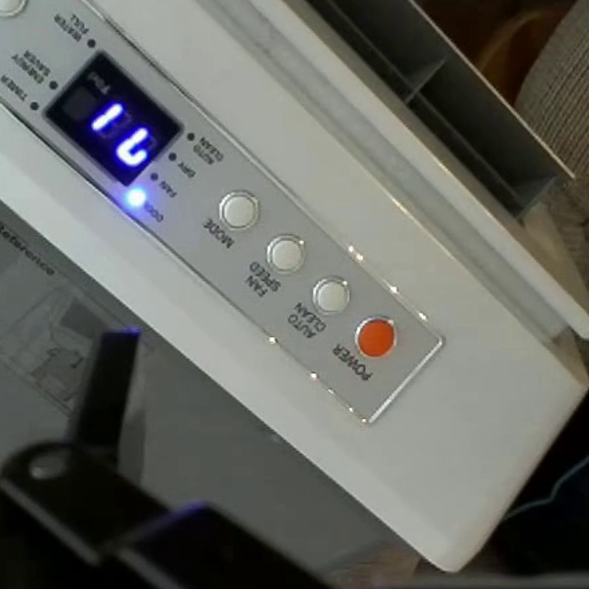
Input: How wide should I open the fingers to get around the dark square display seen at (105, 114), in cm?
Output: 4.0 centimeters
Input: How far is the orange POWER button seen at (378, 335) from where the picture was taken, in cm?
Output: 38.8 centimeters
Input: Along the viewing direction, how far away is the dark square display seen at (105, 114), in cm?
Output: 35.3 centimeters
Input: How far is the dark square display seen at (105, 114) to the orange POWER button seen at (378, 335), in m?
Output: 0.137 meters
